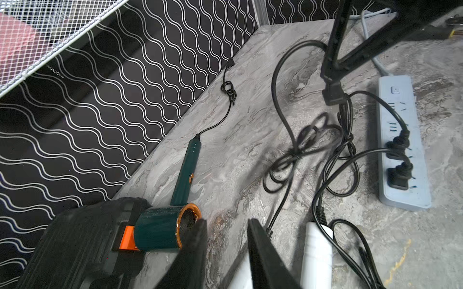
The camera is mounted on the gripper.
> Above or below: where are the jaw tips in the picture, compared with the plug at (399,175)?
below
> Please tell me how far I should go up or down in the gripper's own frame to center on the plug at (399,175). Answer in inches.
down by 2.0 in
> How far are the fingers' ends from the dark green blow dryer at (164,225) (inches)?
8.9 in
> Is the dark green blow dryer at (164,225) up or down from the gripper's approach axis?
down
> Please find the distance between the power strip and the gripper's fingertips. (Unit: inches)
15.1 in
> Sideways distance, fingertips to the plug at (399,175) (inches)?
right by 8.8 in
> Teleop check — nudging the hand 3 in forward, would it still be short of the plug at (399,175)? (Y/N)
Y
